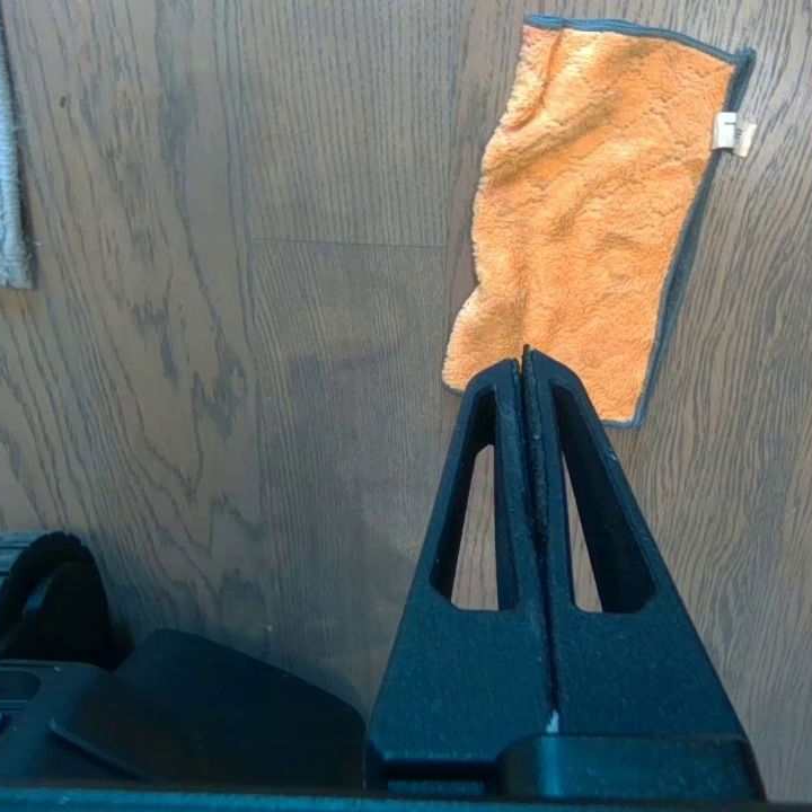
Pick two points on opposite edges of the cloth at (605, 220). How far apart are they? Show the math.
True size ≈ 12.9 cm
Opposite edges: (476, 193), (683, 237)
Apparent size = √((683 − 476)² + (237 − 193)²) = 212 px
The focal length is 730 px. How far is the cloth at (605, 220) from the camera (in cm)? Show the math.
Distance from the camera = focal length × true size ÷ apparent size = 730 × 12.9 ÷ 212 = 44.4 cm
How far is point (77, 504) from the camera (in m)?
0.54
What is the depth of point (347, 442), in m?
0.51
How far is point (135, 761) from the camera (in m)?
0.36
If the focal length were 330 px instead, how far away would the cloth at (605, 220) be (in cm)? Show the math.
Distance from the camera = focal length × true size ÷ apparent size = 330 × 12.9 ÷ 212 = 20.1 cm
